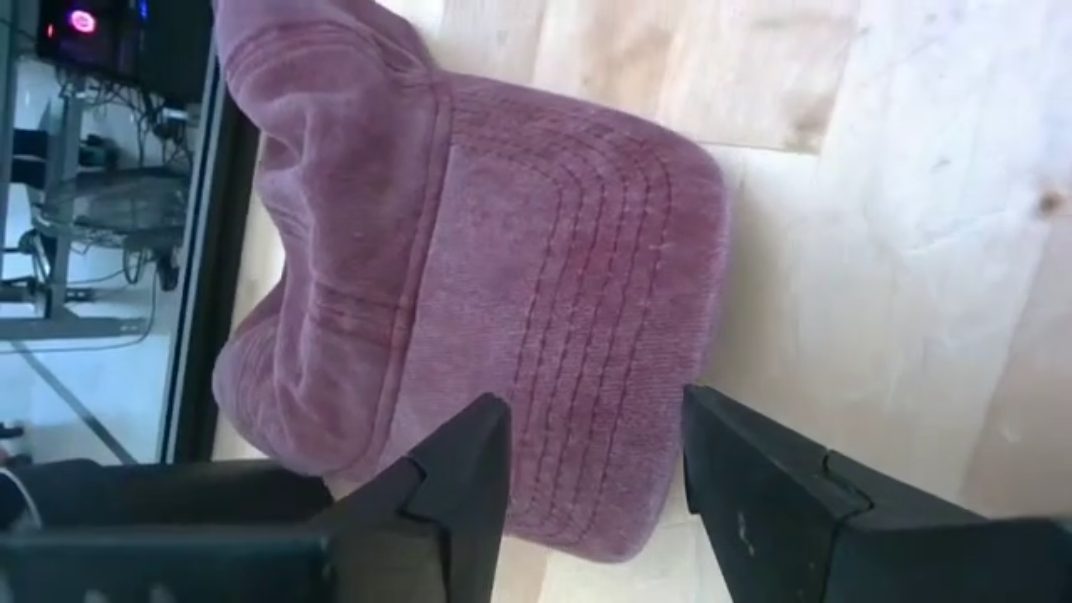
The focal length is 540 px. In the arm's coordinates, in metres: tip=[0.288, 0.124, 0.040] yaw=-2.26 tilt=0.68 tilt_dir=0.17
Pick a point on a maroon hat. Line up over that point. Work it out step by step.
Maroon hat: at (486, 287)
Spot straight below the gripper: (637, 392)
Gap right in the image ≈ -0.038 m
Gap up in the image ≈ 0.027 m
Image right, in the arm's axes = (cos(yaw), sin(yaw)) = (cos(-2.26), sin(-2.26)) = (-0.636, -0.772)
Image up, in the arm's axes = (-sin(yaw), cos(yaw)) = (0.772, -0.636)
Move = gap right × image right + gap up × image up = -0.038 × (-0.636, -0.772) + 0.027 × (0.772, -0.636) = (0.045, 0.012) m
Goal = tip + move = (0.288, 0.124) + (0.045, 0.012) = (0.333, 0.136) m
Distance to move = √(0.045² + 0.012²) = 0.047 m
Lined up to begin with (within 0.02 m)? 0.047 ≥ 0.02, so no
